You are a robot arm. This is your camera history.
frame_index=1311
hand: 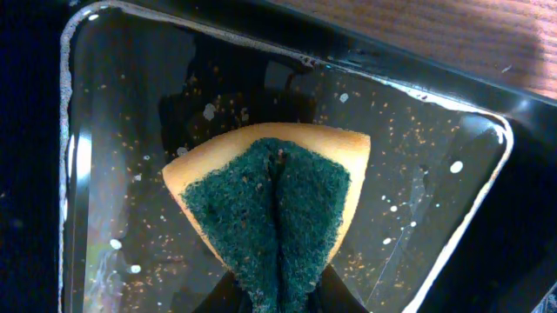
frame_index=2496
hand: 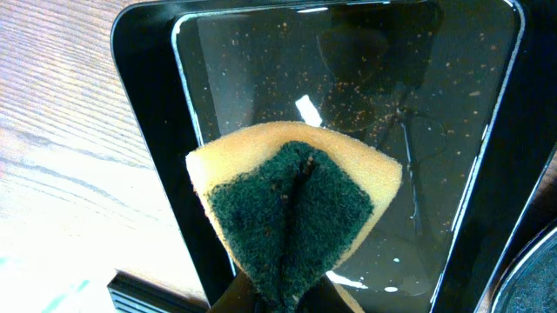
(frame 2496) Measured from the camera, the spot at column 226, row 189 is 69 millimetres away.
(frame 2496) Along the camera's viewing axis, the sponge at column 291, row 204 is 72 millimetres out.
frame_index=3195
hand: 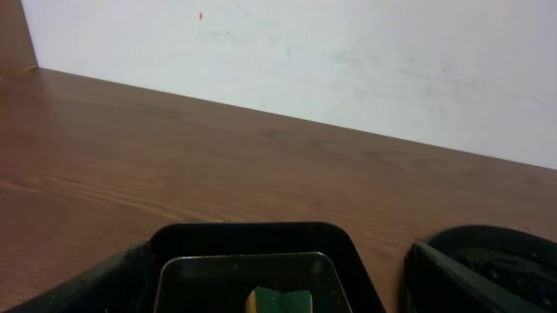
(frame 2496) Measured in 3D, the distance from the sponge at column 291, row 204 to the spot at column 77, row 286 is 522 millimetres.
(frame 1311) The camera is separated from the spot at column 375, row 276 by 144 millimetres.
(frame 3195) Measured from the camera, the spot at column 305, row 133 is 560 millimetres away.
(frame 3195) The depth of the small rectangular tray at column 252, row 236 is 283 millimetres.
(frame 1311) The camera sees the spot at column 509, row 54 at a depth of 111 millimetres.
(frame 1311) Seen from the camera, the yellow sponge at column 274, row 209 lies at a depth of 77 millimetres.
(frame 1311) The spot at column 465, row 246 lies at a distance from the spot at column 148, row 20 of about 166 millimetres.
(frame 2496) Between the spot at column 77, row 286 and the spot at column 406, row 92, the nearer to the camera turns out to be the spot at column 406, row 92.
